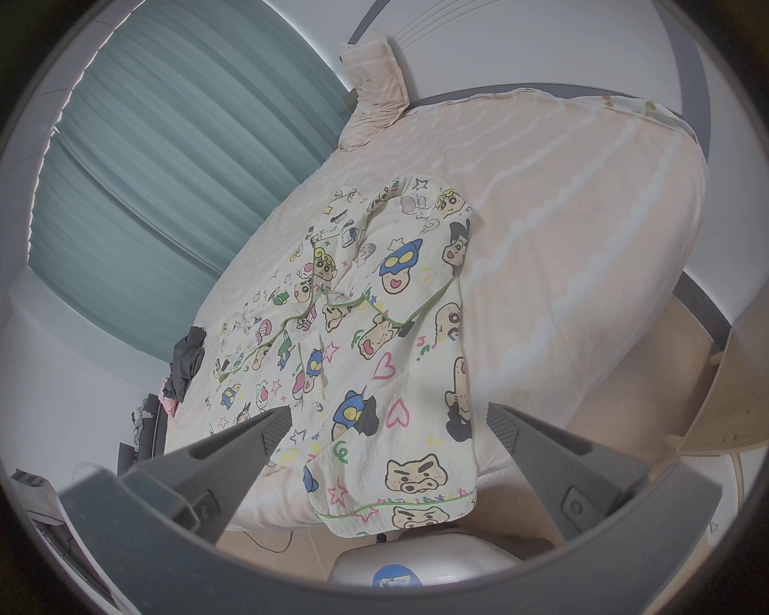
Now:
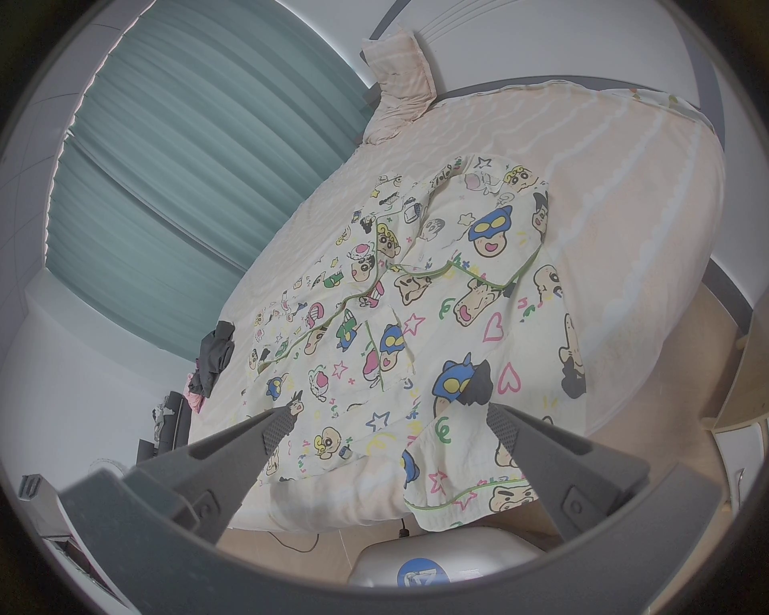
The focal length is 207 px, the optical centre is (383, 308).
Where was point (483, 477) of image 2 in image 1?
[381, 497]
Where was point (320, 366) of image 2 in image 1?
[264, 382]
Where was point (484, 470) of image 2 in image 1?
[378, 491]
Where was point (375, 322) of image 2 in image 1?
[305, 345]
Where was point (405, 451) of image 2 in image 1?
[305, 466]
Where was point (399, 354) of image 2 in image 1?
[315, 378]
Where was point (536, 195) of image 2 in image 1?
[453, 225]
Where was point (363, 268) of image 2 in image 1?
[304, 289]
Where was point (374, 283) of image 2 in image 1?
[309, 306]
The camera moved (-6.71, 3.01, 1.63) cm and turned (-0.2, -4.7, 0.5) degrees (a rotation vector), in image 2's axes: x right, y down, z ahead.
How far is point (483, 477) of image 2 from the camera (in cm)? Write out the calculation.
Same point in image 1: (381, 497)
Lens distortion: too large to triangulate
Depth ≈ 12.1 cm
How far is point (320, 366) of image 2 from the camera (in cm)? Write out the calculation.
Same point in image 1: (264, 382)
Lens distortion: too large to triangulate
Depth ≈ 26.6 cm
